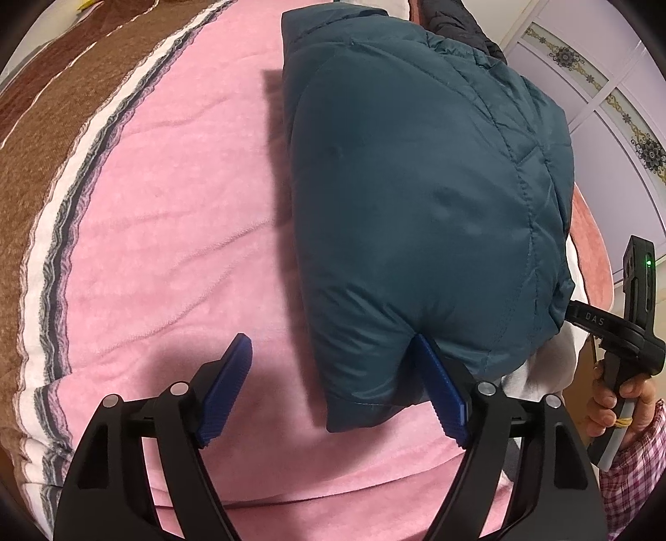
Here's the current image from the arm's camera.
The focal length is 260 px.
Next: the surface at 130,202 or the surface at 348,384, which is closer to the camera? Reply in plain English.
The surface at 348,384 is nearer.

Next: the surface at 268,68 or the surface at 385,243, which is closer to the camera? Reply in plain English.
The surface at 385,243 is nearer.

Next: the surface at 388,184 or the surface at 207,298, which is closer to the camera? Reply in plain English.
The surface at 388,184 is nearer.

Measure the surface at 268,465 to the surface at 385,243, straight line. Reply in plain English.
Just about 13.8 centimeters.

So how far is the surface at 130,202 from the surface at 207,298? Reply in plain English.
The distance is about 9.3 centimeters.

